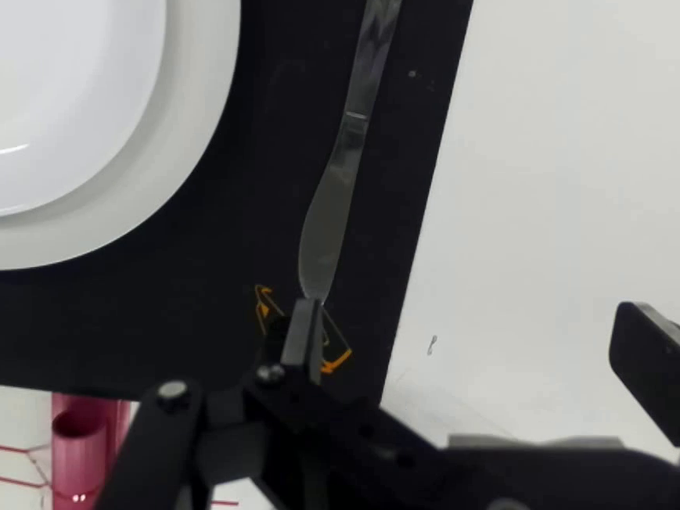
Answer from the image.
Q1. I'd like to know which is nearer the camera: the large plate at column 199, row 89 or the surface at column 558, row 309. Tell me briefly.
A1. Closer: the large plate at column 199, row 89

Q2. I'd like to know which is nearer the camera: the surface at column 192, row 425 or the silver knife at column 354, row 127. Tell me briefly.
A2. Closer: the surface at column 192, row 425

Q3. I'd like to know which is nearer the camera: the surface at column 379, row 124 or the surface at column 459, row 362. Tell me briefly.
A3. Closer: the surface at column 379, row 124

Q4. How far from the camera would you say the surface at column 82, row 135 is? No need to be exact. Answer in a sentence.
A4. The depth is 240 millimetres.

